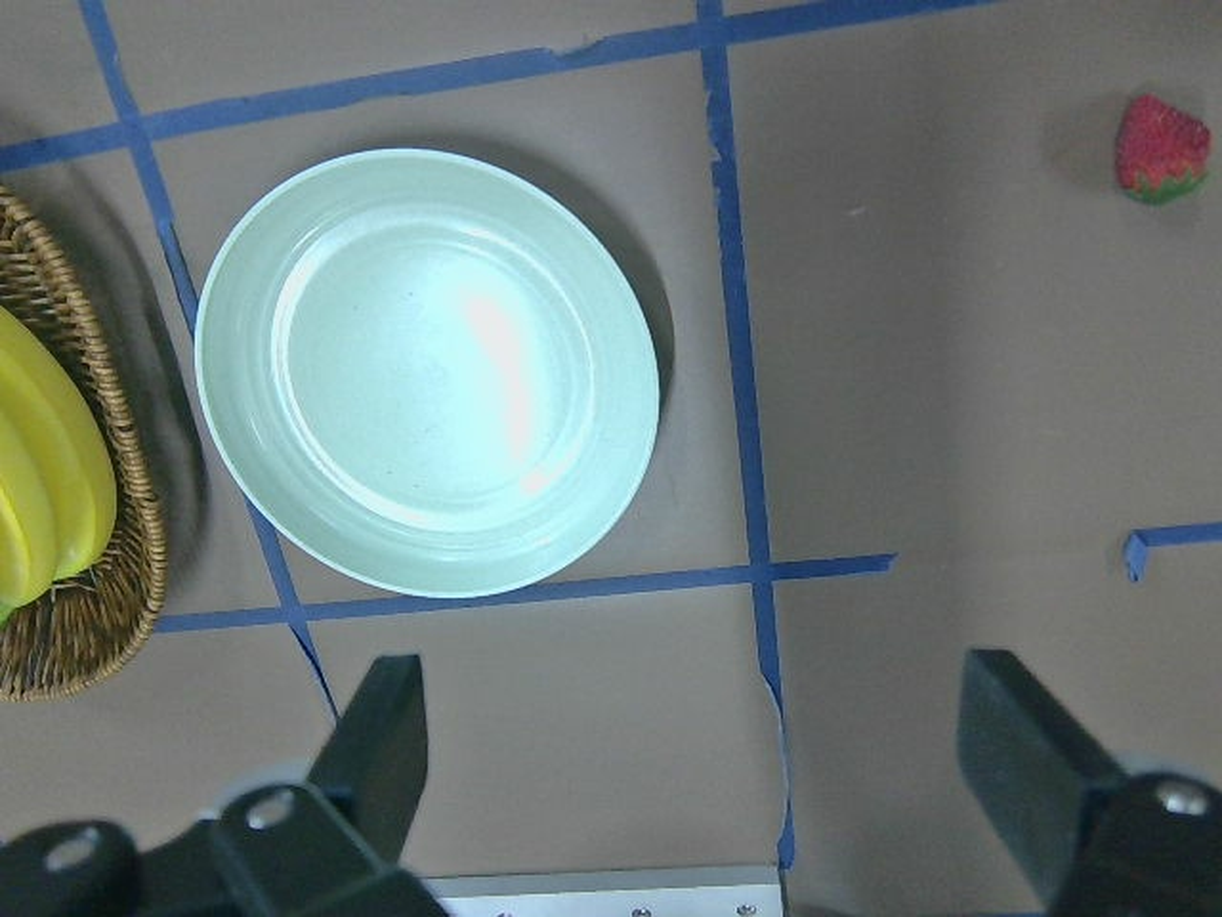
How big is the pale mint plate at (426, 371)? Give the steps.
Actual size ≈ 19.6 cm
Edge pixels: (258, 204), (596, 542)
Size in pixels = √((596 - 258)² + (542 - 204)²) = 478 px
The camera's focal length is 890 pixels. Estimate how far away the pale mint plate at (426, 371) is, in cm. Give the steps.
Distance from the camera = focal length × actual size / size in pixels = 890 × 19.6 / 478 = 36.5 cm
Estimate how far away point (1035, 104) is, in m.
0.337
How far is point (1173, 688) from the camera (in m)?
0.436
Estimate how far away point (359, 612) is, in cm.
45.3
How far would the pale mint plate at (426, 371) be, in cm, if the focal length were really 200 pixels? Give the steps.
Distance from the camera = focal length × actual size / size in pixels = 200 × 19.6 / 478 = 8.2 cm
